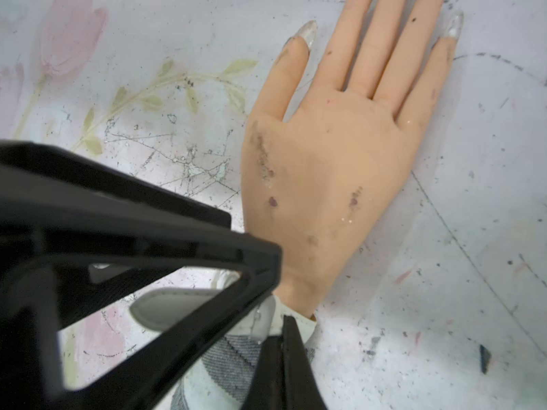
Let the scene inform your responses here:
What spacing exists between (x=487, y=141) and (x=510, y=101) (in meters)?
0.022

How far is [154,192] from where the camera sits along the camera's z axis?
99mm

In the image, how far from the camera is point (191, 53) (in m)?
0.194

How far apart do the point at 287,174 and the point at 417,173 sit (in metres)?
0.078

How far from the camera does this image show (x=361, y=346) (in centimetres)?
13.5

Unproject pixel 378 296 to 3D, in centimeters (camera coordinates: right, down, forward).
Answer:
(6.1, 4.9, 13.3)

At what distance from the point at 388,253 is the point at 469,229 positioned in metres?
0.042

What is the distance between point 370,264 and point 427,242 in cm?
3.3

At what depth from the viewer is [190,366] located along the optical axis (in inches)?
2.55

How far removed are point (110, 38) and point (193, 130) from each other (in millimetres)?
147

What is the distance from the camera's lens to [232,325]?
73 millimetres

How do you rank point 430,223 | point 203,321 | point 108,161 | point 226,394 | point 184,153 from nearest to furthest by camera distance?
point 203,321 < point 226,394 < point 430,223 < point 184,153 < point 108,161

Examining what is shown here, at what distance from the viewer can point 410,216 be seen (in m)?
0.130

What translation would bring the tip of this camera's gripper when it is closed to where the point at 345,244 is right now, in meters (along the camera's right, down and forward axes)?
(0.031, -0.032, 0.011)

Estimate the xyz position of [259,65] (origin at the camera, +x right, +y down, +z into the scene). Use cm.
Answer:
(-1.0, -9.8, 17.0)

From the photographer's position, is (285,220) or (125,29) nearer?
(285,220)

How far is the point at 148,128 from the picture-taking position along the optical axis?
0.205m

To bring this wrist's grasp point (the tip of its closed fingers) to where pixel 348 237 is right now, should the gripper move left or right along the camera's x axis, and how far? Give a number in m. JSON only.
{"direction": "right", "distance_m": 0.032}

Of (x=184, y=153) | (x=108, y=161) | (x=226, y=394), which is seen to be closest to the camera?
(x=226, y=394)

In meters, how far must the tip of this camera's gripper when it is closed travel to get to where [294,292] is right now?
0.016

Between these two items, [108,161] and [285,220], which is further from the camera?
[108,161]

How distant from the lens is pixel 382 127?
111 mm

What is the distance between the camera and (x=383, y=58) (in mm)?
122

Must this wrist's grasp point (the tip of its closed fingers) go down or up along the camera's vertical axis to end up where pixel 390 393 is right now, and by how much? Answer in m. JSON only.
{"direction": "down", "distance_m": 0.049}

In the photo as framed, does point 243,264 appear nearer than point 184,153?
Yes

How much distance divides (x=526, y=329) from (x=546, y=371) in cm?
1.8

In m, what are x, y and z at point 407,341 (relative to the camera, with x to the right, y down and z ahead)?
(0.074, 0.070, 0.127)
